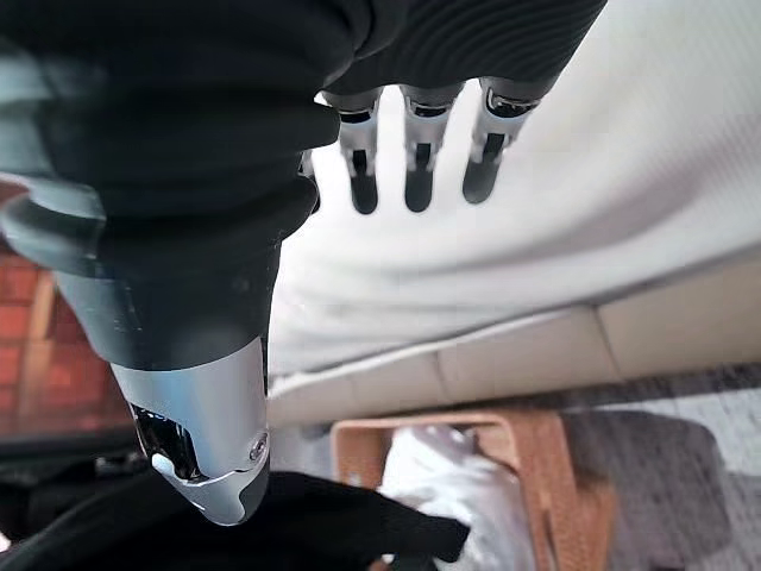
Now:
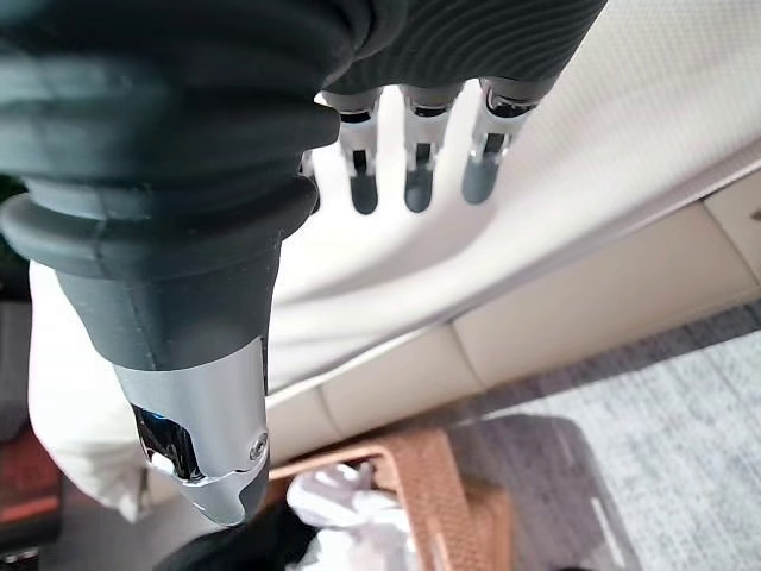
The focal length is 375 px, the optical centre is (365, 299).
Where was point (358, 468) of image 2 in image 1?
[464, 432]
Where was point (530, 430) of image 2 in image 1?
[652, 428]
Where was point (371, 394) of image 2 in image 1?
[493, 366]
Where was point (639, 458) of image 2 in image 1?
out of view
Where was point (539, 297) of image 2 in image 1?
[713, 292]
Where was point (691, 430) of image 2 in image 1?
out of view
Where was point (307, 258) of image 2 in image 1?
[469, 230]
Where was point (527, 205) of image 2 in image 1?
[734, 193]
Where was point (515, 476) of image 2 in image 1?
[626, 471]
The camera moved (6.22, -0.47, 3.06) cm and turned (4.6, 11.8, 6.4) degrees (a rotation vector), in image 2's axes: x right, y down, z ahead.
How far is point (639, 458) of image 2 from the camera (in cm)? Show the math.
Match in image 1: out of view, so can't triangulate
Estimated depth ≈ 46.5 cm
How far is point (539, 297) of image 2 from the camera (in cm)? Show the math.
Match in image 1: (713, 292)
Lens distortion: small
Without the rotation = (713, 292) rotated by (-4.6, -11.8, -6.4) degrees = (590, 292)
Parallax in x = 590 - 539 = 51 px
Pixels from centre = 590 - 365 = 225 px
Depth = (focal length × move right - pixels from centre × move ahead) / parallax = (375 × 6.22 - 225 × 3.06) / 51 = (2332.5 - 688.5) / 51 = 1644 / 51 = 32.2 cm
